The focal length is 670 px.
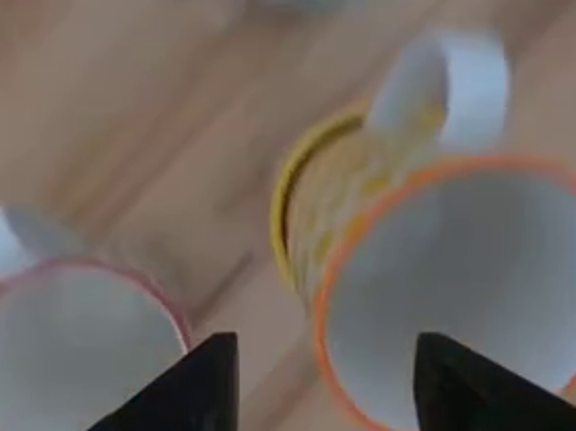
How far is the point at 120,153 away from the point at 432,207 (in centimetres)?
21.5

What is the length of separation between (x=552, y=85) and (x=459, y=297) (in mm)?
231

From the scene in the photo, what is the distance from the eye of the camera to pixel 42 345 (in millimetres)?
250

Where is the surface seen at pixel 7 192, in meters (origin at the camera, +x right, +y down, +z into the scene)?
(-0.141, -0.011, 0.334)

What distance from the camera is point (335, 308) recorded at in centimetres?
16.2

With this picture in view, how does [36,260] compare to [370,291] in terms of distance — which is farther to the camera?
[36,260]

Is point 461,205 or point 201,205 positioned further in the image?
point 201,205

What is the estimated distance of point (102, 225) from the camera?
1.121 ft

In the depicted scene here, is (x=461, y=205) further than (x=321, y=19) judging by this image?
No

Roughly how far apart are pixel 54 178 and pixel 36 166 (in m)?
0.011

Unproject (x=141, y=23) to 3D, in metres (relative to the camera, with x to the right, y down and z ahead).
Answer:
(-0.072, -0.093, 0.331)

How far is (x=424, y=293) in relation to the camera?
169 mm

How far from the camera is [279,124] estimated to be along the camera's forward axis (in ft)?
1.134

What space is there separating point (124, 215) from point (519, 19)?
0.227 metres

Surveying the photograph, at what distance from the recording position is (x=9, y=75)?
327 mm

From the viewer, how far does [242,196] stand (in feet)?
1.144

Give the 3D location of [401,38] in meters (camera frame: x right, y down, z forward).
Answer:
(0.058, -0.090, 0.347)

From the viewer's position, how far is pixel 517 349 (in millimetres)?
166

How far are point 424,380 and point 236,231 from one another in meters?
0.257

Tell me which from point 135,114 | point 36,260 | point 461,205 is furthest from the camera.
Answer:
point 135,114

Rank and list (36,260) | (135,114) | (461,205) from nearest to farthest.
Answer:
(461,205) < (36,260) < (135,114)

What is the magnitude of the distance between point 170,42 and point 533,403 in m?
0.290

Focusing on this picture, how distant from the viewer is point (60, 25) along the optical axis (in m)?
0.326
